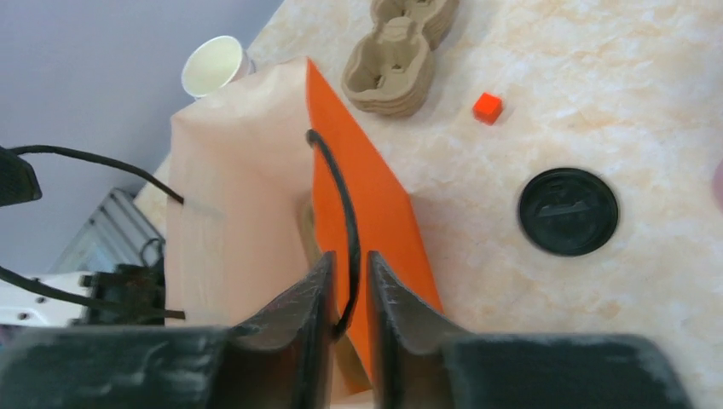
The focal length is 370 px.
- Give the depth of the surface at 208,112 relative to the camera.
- 25.5 centimeters
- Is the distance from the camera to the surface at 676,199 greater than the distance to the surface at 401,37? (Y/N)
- N
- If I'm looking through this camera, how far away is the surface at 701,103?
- 38.0 centimeters
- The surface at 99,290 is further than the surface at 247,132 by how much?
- 11.9 centimeters
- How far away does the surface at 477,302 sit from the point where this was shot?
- 40.0 centimeters
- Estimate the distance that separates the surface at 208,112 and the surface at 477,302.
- 32.2 centimeters
